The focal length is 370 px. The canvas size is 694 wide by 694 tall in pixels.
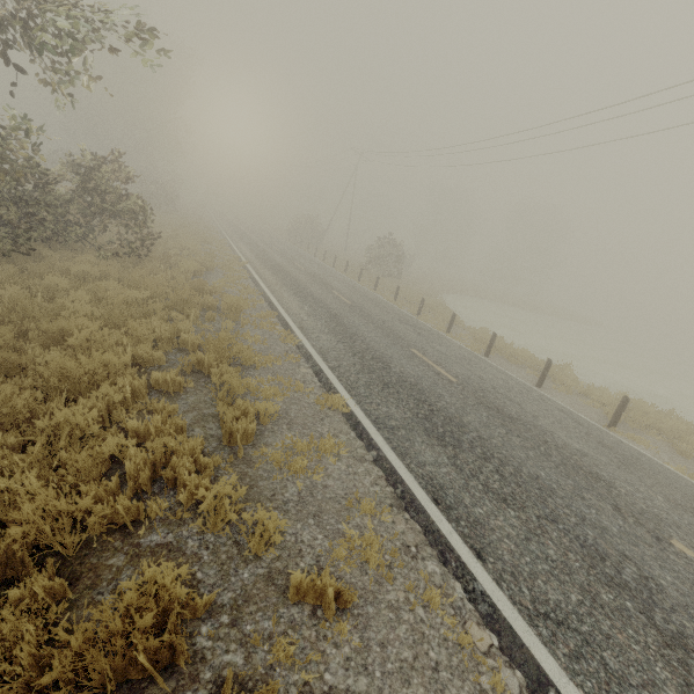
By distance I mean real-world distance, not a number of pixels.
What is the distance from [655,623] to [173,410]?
6523mm

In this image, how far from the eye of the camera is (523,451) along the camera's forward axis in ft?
23.2

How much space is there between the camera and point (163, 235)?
796 inches

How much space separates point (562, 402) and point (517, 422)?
4437 mm

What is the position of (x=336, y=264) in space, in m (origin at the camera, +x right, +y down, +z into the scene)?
(-0.91, -7.36, 32.92)

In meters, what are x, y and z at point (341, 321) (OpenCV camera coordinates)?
(-0.19, -0.89, 12.86)

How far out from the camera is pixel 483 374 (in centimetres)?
1133

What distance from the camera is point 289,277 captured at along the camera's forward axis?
18.6 meters

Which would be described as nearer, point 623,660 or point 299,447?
point 623,660

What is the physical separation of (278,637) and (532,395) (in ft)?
31.9

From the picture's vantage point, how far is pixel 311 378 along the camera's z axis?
8.31m

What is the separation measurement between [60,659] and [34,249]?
10897 mm

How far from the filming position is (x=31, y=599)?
3.05m

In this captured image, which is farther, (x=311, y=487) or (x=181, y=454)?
(x=311, y=487)

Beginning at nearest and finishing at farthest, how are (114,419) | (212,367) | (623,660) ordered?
(623,660) < (114,419) < (212,367)

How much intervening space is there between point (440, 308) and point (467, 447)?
15.5 meters

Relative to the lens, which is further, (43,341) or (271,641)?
(43,341)

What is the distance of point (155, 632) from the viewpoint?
287 centimetres

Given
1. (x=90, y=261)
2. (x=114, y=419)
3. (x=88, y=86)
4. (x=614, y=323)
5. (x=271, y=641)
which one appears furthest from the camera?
(x=614, y=323)

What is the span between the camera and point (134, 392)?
19.3ft

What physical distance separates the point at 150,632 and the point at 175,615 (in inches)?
11.4
